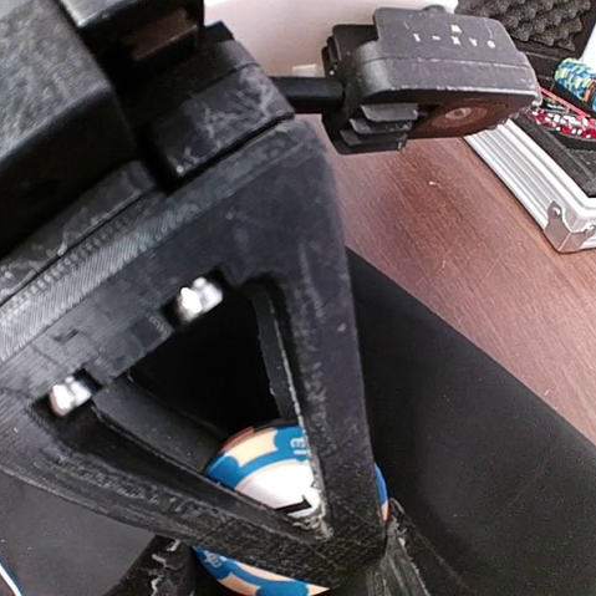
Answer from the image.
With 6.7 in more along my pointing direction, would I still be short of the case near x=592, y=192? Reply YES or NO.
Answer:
NO
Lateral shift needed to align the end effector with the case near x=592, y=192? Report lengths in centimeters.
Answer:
Roughly 14.1 cm to the right for the case near x=592, y=192.
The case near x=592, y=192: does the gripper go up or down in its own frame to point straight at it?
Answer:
In the gripper frame, pointing straight at the case near x=592, y=192 requires the gripper to move up.
